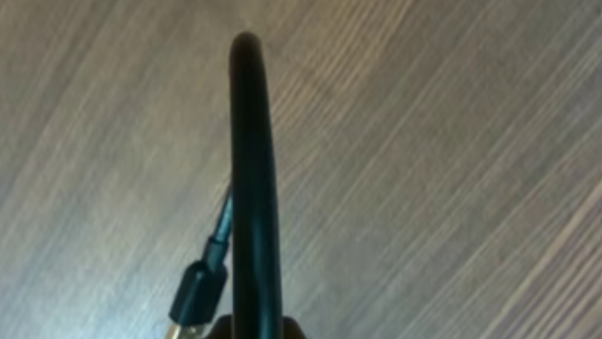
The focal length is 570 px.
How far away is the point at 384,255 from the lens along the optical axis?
0.303 m

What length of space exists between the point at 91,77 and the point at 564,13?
0.848ft

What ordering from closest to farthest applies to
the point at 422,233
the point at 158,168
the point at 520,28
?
the point at 520,28, the point at 422,233, the point at 158,168

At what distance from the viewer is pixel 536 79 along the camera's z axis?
27.8 centimetres

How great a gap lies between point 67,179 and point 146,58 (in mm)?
91

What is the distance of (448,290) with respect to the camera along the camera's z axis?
0.977ft

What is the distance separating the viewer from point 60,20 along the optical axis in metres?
0.334

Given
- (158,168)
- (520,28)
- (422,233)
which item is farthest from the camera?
(158,168)

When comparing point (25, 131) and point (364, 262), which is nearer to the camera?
point (364, 262)

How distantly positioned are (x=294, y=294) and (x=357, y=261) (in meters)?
0.040

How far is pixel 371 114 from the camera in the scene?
29.7 centimetres

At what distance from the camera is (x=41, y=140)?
0.345m

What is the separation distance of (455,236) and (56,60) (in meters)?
0.253

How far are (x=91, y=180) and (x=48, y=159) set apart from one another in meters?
0.034

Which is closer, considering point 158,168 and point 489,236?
point 489,236

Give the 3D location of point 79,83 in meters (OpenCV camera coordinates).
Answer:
(-0.135, -0.053, 0.335)

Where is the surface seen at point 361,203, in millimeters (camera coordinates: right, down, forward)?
(31, 18, 303)

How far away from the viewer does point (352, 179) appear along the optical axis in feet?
0.994

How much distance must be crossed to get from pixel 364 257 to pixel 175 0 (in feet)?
0.582

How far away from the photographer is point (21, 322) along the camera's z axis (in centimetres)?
36.0

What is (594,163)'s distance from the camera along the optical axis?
27.7 cm

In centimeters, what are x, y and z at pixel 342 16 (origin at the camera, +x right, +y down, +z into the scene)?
(2.1, -8.0, 29.6)

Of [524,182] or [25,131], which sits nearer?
[524,182]
